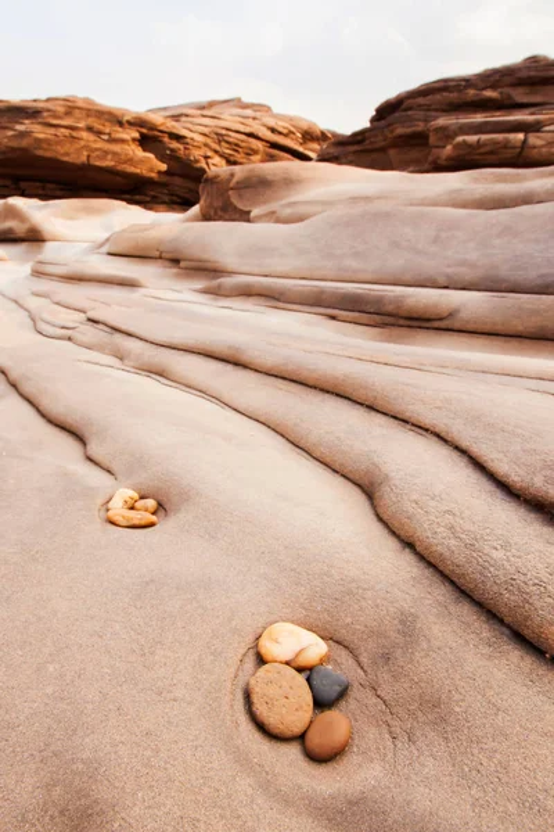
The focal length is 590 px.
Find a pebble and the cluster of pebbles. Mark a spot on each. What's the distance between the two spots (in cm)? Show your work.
Pebble: pixel (280, 700), depth ≈ 44.8 cm
Cluster of pebbles: pixel (299, 691), depth ≈ 45.6 cm
Offset in the image plane ≈ 1.6 cm
Depth offset = 45.6 - 44.8 = 0.8 cm
Straight-line distance = √(offset in the image plane² + depth offset²) = √(1.6² + 0.8²) = 1.8 cm
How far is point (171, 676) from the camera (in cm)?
46.6
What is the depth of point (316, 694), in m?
0.461
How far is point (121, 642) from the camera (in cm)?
49.2
